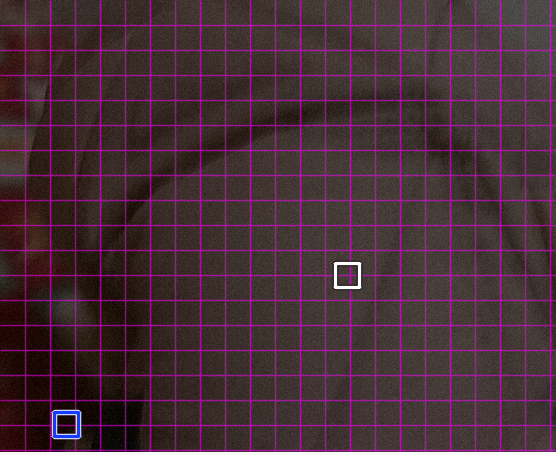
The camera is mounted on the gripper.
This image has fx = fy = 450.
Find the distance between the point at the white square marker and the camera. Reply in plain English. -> Close to 83 mm.
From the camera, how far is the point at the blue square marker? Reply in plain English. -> Its depth is about 225 mm.
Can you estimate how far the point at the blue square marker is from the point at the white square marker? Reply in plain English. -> Around 227 mm, point to point.
